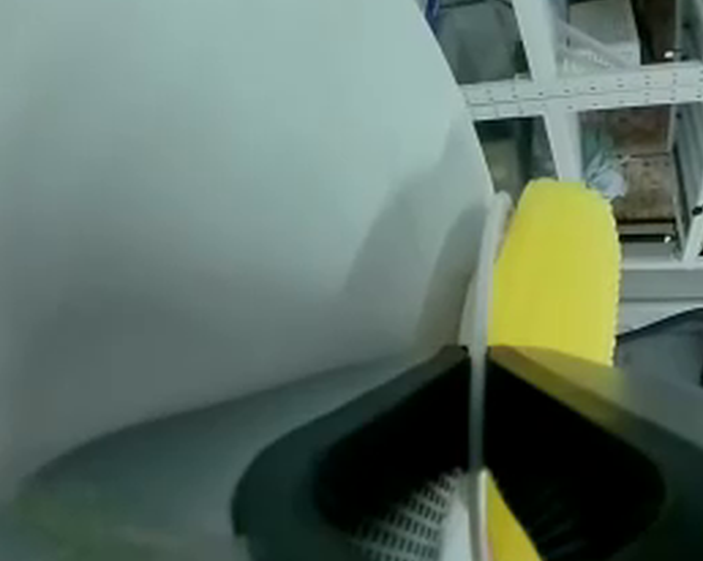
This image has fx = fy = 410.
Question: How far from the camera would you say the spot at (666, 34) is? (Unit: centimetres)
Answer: 90.5 cm.

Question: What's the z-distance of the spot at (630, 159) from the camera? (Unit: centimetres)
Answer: Its depth is about 149.3 cm.

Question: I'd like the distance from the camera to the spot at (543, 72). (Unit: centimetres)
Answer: Its depth is about 70.2 cm.

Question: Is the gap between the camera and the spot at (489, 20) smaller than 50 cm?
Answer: No

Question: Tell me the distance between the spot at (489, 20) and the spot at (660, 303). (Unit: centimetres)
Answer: The distance is about 170.9 cm.

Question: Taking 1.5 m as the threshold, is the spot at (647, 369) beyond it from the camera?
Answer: No

